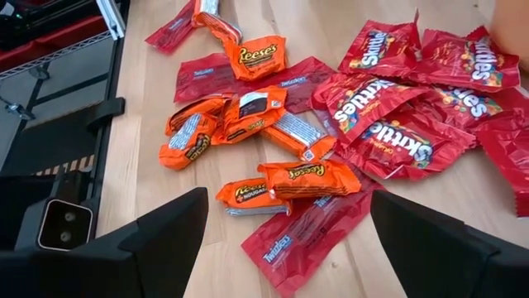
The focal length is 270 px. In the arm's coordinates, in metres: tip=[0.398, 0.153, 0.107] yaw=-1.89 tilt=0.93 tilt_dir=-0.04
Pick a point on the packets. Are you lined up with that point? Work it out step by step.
Packets: pixel (289, 179)
Where the gripper would land if lowered vertically: (329, 244)
Error right in the picture: about -0.020 m
Error up in the picture: about 0.042 m
Picture right, in the arm's axes = (cos(yaw), sin(yaw)) = (cos(-1.89), sin(-1.89)) = (-0.314, -0.949)
Picture up, in the arm's axes = (-sin(yaw), cos(yaw)) = (0.949, -0.314)
Move = error right * picture right + error up * picture up = -0.020 * (-0.314, -0.949) + 0.042 * (0.949, -0.314) = (0.046, 0.006) m
Goal = tip + move = (0.398, 0.153) + (0.046, 0.006) = (0.444, 0.159) m
Distance to move = sqrt(0.046^2 + 0.006^2) = 0.046 m
Lined up (within 0.02 m)? 0.046 >= 0.02, so no
